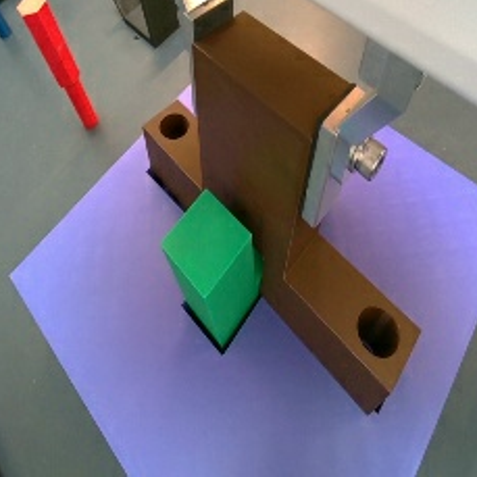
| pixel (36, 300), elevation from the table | 5.5cm |
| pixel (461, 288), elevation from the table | 5.3cm |
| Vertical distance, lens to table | 23.6cm |
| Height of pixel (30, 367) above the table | 0.0cm |
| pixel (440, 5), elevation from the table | 19.9cm |
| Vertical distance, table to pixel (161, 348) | 5.4cm |
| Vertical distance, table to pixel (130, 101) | 0.0cm |
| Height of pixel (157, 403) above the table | 5.4cm |
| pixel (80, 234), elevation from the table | 5.4cm |
